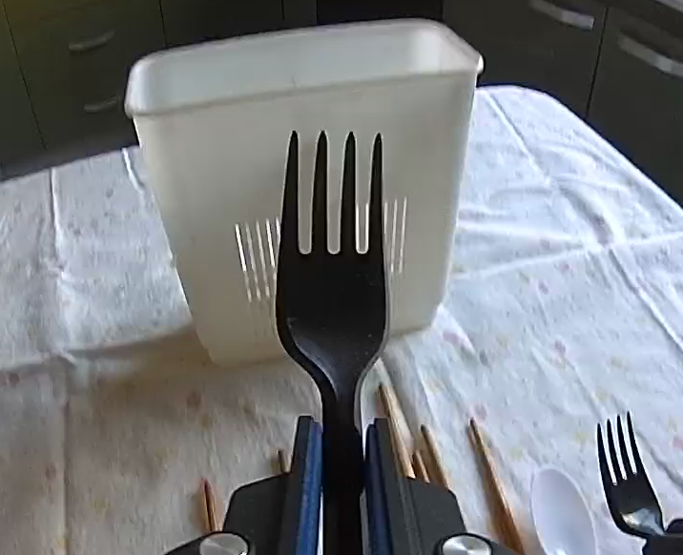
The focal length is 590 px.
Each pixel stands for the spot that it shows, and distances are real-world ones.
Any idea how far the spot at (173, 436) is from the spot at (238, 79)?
About 7.1 inches.
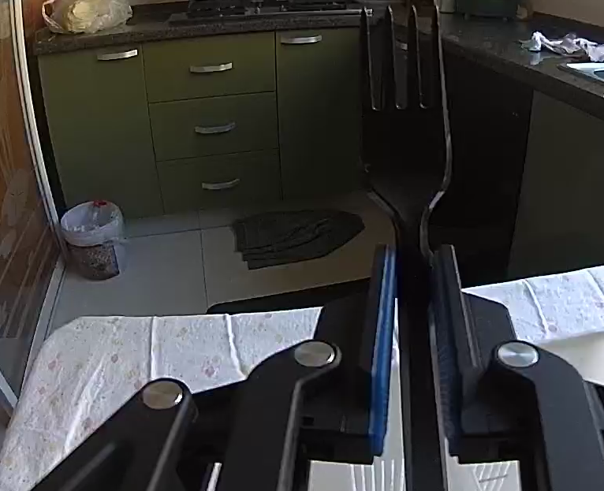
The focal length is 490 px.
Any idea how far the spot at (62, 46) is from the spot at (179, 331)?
About 56.9 inches.
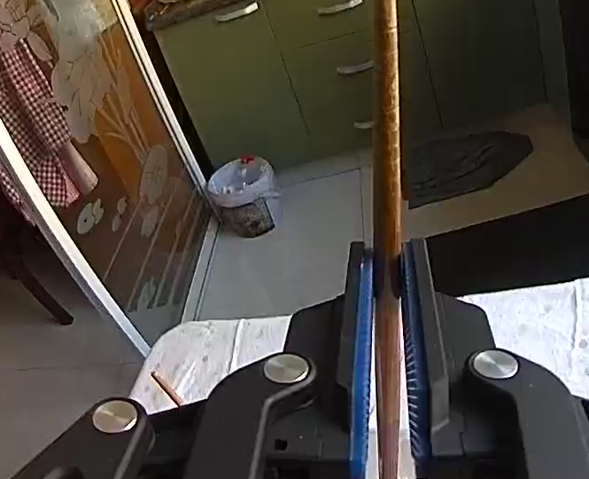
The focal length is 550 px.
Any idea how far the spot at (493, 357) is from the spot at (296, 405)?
About 1.3 inches.
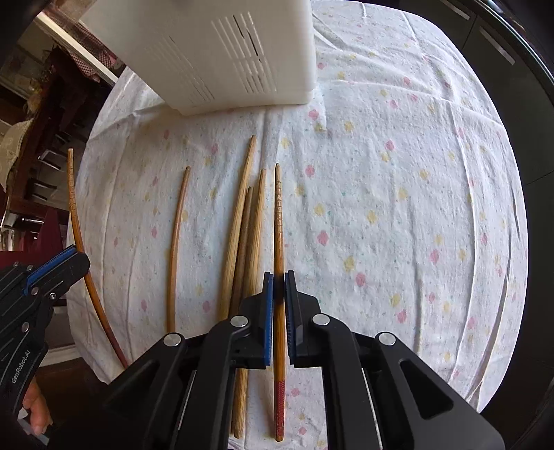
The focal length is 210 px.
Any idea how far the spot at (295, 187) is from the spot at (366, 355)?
About 4.6 inches.
